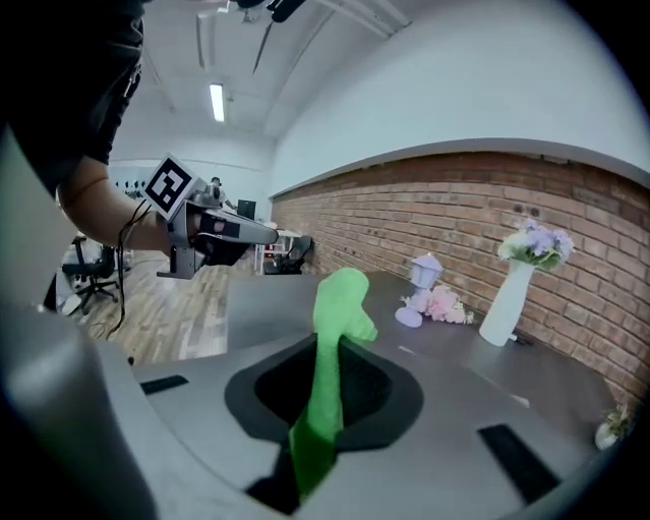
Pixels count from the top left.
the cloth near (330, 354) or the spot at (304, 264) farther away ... The spot at (304, 264)
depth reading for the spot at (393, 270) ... 85 centimeters
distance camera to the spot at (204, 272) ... 207 centimeters
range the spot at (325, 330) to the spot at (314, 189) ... 187 centimeters
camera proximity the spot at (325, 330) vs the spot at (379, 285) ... The spot at (325, 330)
